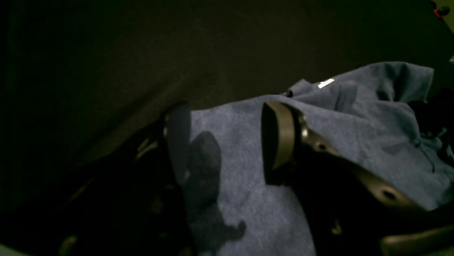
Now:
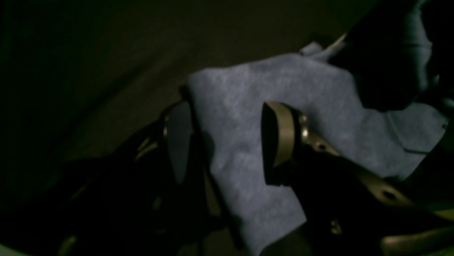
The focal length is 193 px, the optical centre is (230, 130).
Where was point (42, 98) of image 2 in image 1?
[43, 122]
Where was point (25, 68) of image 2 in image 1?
[29, 93]
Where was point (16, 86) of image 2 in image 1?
[20, 111]
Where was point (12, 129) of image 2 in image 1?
[13, 154]
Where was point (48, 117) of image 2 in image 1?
[48, 142]
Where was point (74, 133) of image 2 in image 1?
[72, 158]
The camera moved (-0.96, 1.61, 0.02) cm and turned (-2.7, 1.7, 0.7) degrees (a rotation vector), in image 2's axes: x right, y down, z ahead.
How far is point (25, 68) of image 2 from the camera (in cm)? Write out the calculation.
Same point in image 1: (29, 93)
Lens distortion: too large to triangulate
Depth by eye ≈ 17.5 cm
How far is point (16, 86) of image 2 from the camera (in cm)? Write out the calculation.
Same point in image 1: (20, 111)
Lens distortion: too large to triangulate
Depth by eye ≈ 16.9 cm
